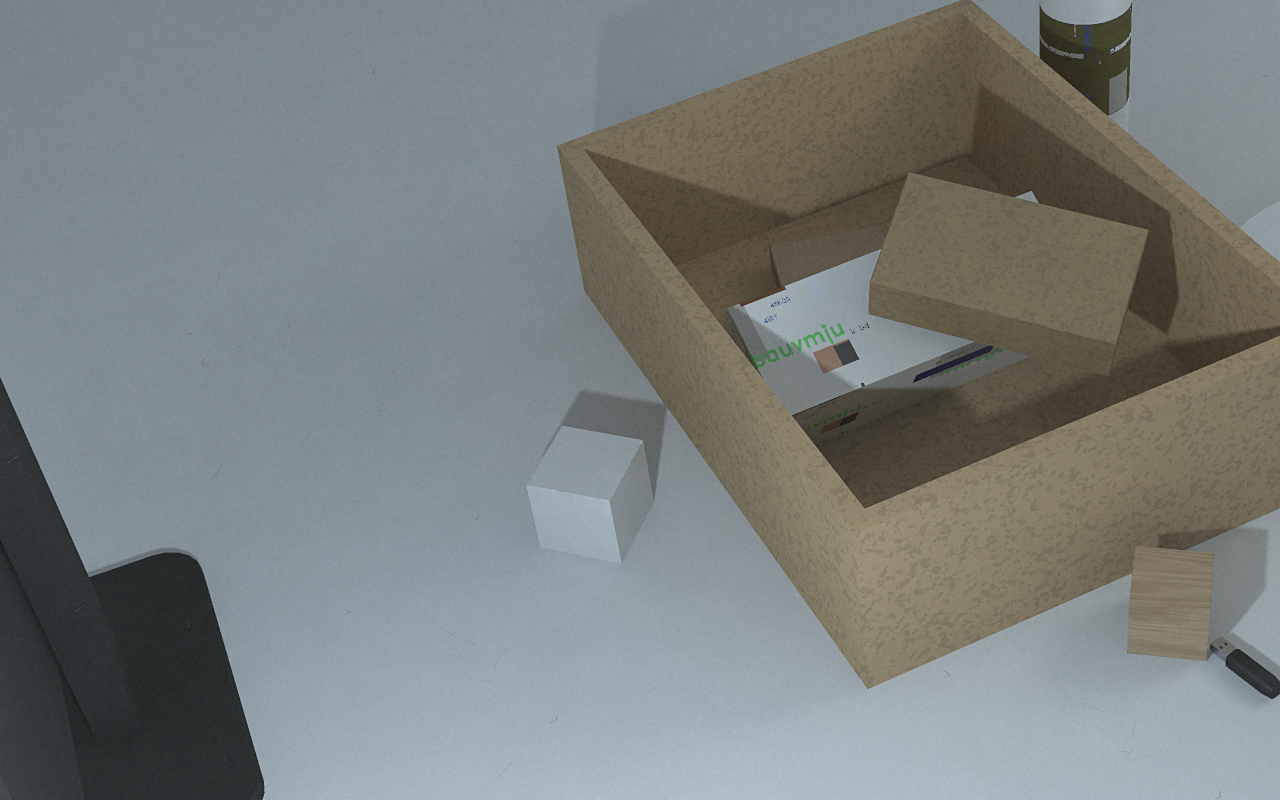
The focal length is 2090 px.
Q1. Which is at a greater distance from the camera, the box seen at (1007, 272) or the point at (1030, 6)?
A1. the point at (1030, 6)

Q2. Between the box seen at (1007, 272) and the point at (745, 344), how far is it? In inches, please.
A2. approximately 6.1 in

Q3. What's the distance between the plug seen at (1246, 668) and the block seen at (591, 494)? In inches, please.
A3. approximately 14.5 in

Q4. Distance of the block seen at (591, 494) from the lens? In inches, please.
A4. approximately 46.8 in

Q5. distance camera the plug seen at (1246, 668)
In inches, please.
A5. approximately 42.9 in

